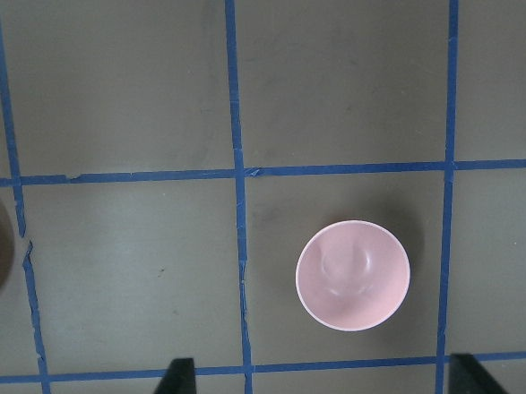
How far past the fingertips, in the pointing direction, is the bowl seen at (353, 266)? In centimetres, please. 32.1
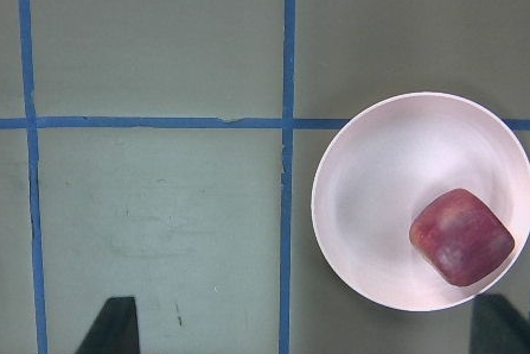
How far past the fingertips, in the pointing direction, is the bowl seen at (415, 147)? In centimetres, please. 35.7
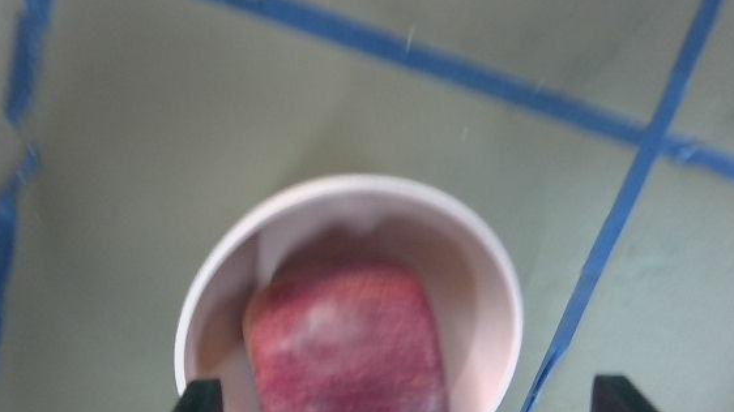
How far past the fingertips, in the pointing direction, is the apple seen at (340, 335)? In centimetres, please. 3.5
